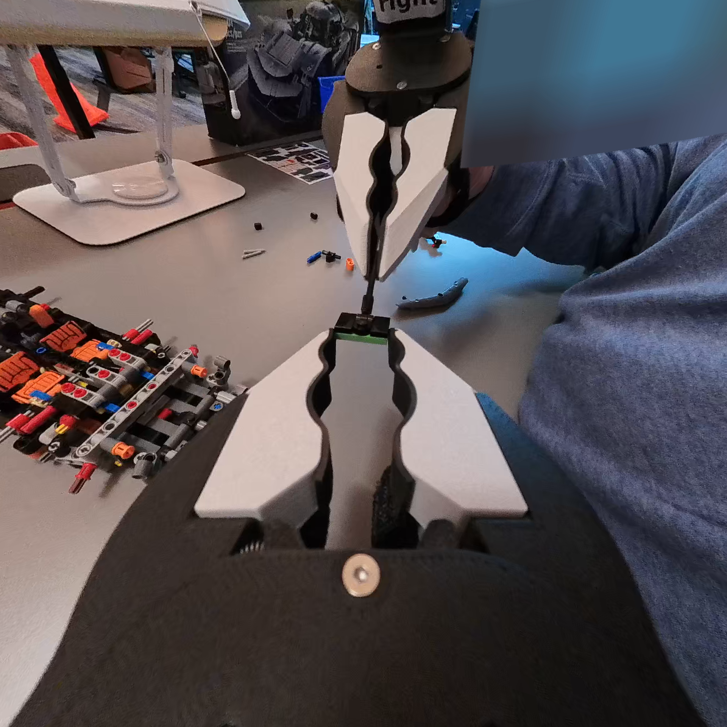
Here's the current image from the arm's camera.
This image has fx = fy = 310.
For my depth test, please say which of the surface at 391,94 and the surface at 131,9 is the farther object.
surface at 131,9
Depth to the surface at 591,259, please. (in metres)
0.338
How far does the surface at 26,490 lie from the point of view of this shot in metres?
0.176
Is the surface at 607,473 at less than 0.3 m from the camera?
yes
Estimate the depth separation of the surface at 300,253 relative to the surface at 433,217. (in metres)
0.166
